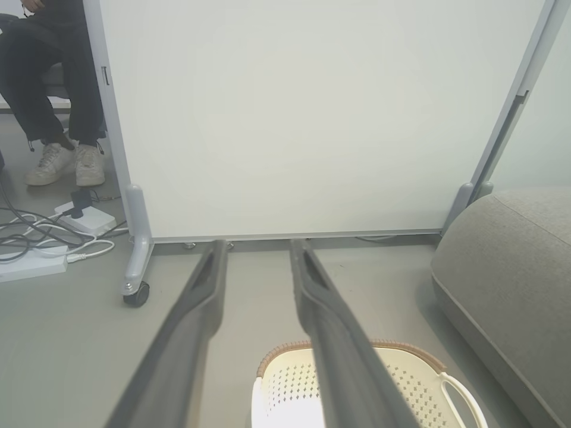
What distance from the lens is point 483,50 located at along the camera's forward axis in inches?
27.89

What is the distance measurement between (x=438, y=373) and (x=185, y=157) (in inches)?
25.80

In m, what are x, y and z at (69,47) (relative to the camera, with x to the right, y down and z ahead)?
(-0.841, -0.652, 1.067)

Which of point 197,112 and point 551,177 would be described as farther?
point 551,177

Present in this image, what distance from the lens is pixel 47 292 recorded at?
673mm

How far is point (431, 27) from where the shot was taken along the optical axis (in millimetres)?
658

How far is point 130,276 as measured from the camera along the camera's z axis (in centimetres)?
65.8

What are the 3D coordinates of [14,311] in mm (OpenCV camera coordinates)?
(-642, 230, 613)

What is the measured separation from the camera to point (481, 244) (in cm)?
57.7

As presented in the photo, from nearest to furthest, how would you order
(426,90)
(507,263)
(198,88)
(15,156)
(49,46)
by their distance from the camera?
(507,263), (198,88), (426,90), (49,46), (15,156)

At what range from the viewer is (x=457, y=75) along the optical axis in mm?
728

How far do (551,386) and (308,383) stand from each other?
372 millimetres

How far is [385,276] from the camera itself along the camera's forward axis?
86.7 cm

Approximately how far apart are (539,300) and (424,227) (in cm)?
51.7

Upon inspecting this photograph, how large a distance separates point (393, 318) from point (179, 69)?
75.2cm

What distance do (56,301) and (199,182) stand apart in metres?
0.461

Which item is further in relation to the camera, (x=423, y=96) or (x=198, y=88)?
(x=423, y=96)

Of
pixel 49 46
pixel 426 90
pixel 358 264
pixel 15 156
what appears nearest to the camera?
pixel 426 90

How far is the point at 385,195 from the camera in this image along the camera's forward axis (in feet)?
2.852

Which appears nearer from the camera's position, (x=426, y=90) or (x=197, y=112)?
(x=197, y=112)

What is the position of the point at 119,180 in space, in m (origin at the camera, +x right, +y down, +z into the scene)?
(-0.405, -0.083, 0.682)

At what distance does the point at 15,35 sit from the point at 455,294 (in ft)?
5.366

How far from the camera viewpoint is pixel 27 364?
0.512 meters
